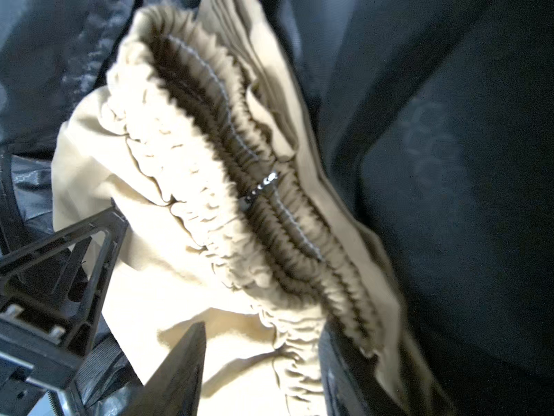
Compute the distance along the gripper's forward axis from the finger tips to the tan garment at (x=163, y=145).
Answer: Roughly 4 centimeters.
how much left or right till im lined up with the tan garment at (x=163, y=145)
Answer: I'd say 4 centimeters left.
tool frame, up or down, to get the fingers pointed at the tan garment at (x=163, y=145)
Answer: It's up in the gripper's frame.
